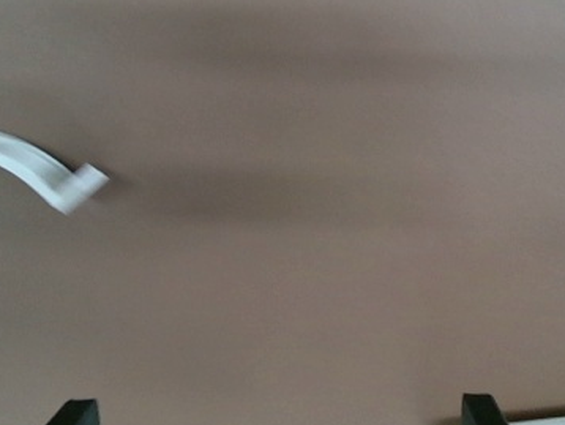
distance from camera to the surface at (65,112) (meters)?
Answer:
0.375 meters
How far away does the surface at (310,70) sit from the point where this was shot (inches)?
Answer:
13.4 inches
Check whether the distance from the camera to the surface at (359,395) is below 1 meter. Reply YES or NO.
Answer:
YES
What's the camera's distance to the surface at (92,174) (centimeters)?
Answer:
38.0 centimeters
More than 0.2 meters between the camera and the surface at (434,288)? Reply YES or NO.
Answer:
YES
